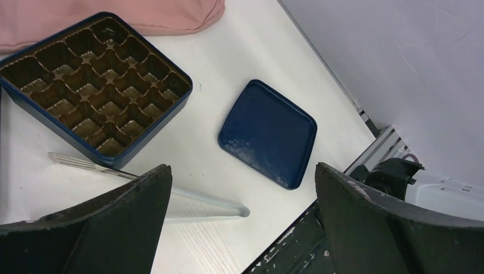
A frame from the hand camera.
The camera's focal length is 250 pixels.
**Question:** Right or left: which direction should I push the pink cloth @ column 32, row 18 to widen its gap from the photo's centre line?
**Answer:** left

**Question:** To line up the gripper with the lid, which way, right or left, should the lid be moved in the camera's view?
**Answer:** left

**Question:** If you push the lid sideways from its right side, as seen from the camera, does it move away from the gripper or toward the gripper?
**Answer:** toward the gripper

